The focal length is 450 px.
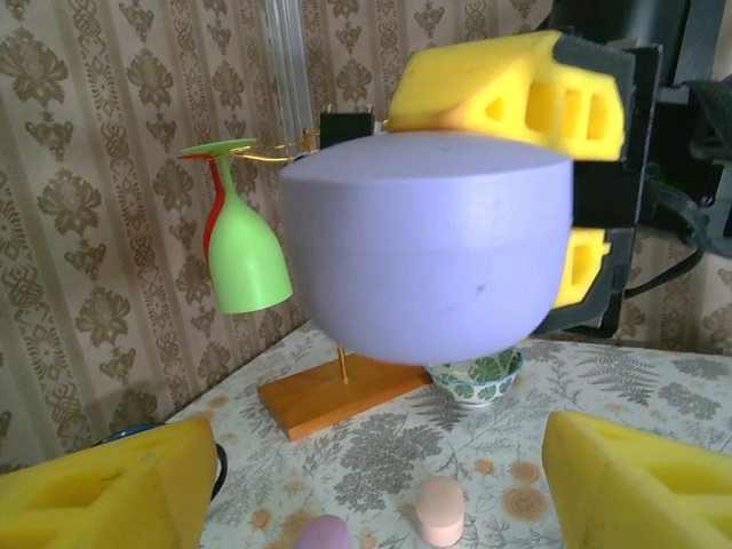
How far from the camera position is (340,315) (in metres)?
0.074

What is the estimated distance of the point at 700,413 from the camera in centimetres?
48.8

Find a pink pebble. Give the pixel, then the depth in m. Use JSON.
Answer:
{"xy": [440, 510], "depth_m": 0.367}

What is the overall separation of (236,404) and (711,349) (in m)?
0.691

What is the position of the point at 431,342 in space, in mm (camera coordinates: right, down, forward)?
(10, 11, 71)

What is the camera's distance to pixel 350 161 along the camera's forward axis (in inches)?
2.83

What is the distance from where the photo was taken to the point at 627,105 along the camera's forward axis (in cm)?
11.1

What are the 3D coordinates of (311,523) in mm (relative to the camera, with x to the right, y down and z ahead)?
(-48, 205, 366)

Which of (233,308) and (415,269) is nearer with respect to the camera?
(415,269)

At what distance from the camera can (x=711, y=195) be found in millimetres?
188

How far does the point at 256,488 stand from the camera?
1.466 ft

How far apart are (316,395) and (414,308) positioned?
0.537m

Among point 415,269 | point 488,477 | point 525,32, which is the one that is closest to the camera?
point 415,269

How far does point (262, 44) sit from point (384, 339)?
32.15 inches

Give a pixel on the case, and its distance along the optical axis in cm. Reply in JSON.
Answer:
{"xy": [429, 245], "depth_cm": 6.3}

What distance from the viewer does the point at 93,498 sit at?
68mm

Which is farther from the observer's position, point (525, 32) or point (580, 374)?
point (525, 32)

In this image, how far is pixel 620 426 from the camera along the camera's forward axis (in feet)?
0.260

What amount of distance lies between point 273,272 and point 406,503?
0.849ft
